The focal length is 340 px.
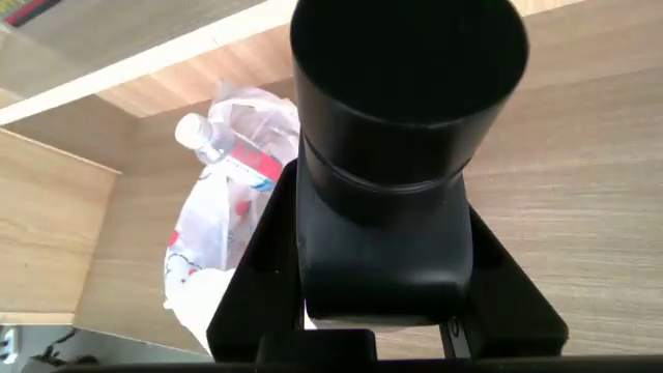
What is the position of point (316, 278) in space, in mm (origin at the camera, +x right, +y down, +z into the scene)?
(-3, 20, 74)

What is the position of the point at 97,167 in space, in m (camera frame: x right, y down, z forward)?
(-0.521, -0.040, 0.750)

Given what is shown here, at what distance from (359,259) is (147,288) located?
2.180 feet

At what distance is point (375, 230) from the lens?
0.246 ft

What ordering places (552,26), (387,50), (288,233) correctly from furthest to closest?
1. (552,26)
2. (288,233)
3. (387,50)

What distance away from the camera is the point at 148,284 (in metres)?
0.619

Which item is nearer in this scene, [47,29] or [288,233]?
[288,233]

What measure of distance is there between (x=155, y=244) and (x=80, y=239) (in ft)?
0.685

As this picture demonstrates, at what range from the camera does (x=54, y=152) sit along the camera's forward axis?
67.4 centimetres

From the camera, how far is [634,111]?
0.375 meters

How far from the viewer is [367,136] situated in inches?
1.96

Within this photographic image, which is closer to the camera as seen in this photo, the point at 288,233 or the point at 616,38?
the point at 288,233

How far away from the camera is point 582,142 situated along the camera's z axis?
38.7 cm

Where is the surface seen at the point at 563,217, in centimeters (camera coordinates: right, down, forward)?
(25.6, 3.5, 37.1)

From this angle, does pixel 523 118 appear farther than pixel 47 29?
No

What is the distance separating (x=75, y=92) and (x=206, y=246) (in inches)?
10.21

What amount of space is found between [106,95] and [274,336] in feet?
2.832

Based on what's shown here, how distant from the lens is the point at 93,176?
29.18 inches

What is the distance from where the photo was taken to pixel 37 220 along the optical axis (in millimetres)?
651

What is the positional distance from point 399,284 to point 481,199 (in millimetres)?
383

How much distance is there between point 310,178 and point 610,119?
0.449 metres

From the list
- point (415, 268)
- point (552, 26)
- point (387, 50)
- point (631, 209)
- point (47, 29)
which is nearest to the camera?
point (387, 50)

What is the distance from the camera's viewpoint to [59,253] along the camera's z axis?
2.237 feet
